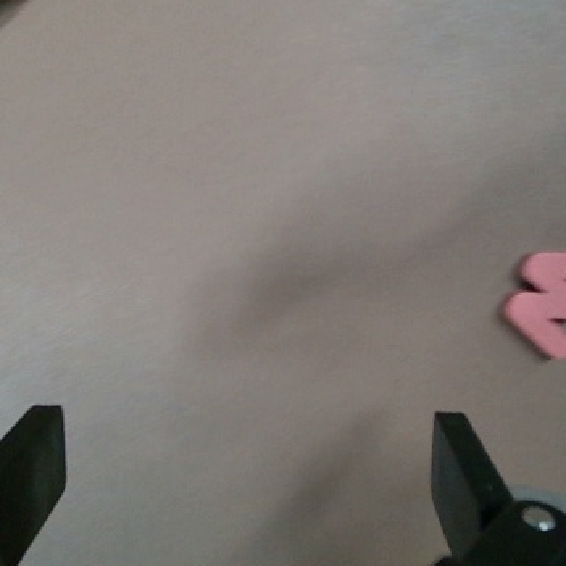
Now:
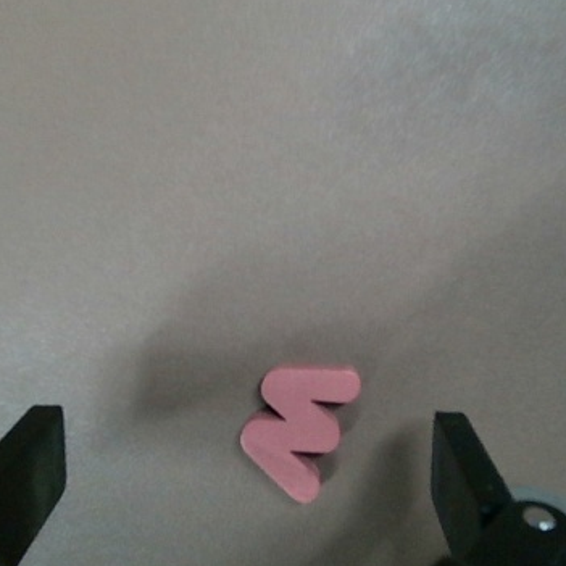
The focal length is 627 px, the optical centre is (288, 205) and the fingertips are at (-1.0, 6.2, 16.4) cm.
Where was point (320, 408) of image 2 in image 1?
out of view
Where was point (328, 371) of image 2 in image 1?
out of view
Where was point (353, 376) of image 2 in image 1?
out of view
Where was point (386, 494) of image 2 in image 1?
out of view
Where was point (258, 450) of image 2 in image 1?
[520, 319]
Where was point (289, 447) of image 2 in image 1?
[546, 315]
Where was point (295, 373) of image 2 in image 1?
[550, 256]
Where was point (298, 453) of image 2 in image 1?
[553, 320]
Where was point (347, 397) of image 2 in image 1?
out of view
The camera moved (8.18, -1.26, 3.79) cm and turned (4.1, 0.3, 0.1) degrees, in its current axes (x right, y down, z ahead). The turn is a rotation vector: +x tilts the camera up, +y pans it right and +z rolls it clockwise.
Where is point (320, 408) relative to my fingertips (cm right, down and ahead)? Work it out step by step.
In image 1: out of view, so can't triangulate
Depth ≈ 15.8 cm
Right of the camera = (x - centre x) · depth / focal length = (320 - 288) · 15.8 / 627 = 0.8 cm
Down from the camera = (y - centre y) · depth / focal length = (408 - 205) · 15.8 / 627 = 5.1 cm
From the fingertips = (right, down, depth) - fingertips = (0.8, 5.1, 15.8) - (-1.0, 6.2, 16.4) = (1.8, -1.1, -0.6) cm
If I closed now, would that point be between the fingertips? maybe
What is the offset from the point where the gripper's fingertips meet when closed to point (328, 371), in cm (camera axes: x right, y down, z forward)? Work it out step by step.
In image 1: out of view, so can't triangulate
Depth ≈ 15.9 cm
Right of the camera = (x - centre x) · depth / focal length = (328 - 288) · 15.9 / 627 = 1.0 cm
Down from the camera = (y - centre y) · depth / focal length = (371 - 205) · 15.9 / 627 = 4.2 cm
From the fingertips = (right, down, depth) - fingertips = (1.0, 4.2, 15.9) - (-1.0, 6.2, 16.4) = (2.0, -2.0, -0.5) cm
If I closed now, would that point be between the fingertips? no
